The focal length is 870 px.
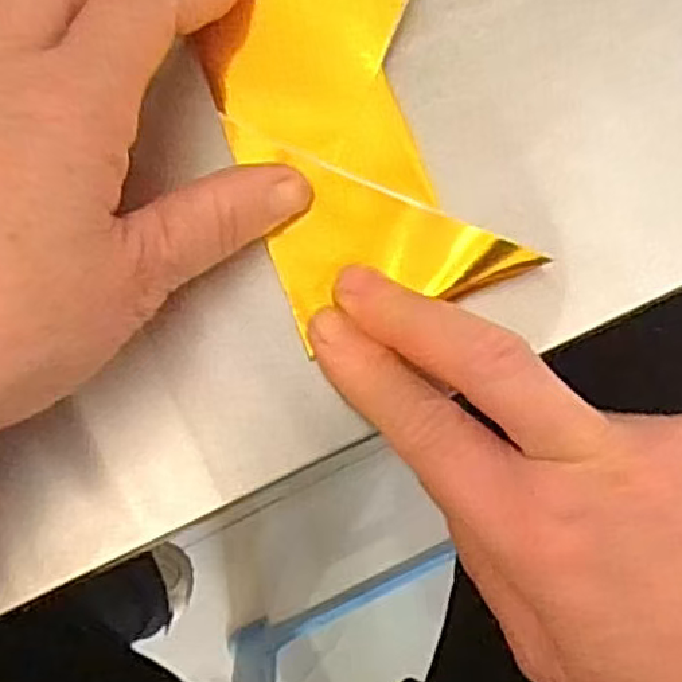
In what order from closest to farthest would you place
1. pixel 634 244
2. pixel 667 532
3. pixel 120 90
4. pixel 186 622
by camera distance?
1. pixel 667 532
2. pixel 120 90
3. pixel 634 244
4. pixel 186 622

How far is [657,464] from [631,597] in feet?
0.106

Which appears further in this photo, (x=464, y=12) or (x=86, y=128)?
(x=464, y=12)

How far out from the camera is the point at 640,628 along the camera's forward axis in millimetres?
197

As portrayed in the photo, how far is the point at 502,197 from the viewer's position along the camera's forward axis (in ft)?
0.835

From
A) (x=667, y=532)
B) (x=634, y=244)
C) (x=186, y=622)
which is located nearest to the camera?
(x=667, y=532)

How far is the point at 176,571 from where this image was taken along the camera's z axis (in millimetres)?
794

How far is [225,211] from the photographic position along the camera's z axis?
0.237 m

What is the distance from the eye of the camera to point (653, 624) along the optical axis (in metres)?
0.196

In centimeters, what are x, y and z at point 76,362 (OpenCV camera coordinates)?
(-6.1, 0.5, 20.4)

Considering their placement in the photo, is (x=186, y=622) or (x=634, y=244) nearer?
(x=634, y=244)

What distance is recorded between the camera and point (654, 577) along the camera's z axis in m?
0.197

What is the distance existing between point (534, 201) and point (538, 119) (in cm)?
2.5

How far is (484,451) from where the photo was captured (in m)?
0.218

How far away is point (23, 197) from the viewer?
0.198m

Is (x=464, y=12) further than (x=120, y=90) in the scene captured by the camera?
Yes

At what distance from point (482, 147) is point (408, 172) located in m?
0.023

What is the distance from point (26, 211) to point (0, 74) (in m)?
0.042

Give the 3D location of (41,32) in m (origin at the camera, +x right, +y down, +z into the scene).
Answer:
(-0.073, -0.075, 0.223)

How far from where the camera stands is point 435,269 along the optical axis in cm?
25.2

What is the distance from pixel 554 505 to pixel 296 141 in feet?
0.420

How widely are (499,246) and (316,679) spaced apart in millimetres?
824

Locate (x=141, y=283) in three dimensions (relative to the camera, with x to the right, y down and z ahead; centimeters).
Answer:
(-5.0, -1.4, 22.3)
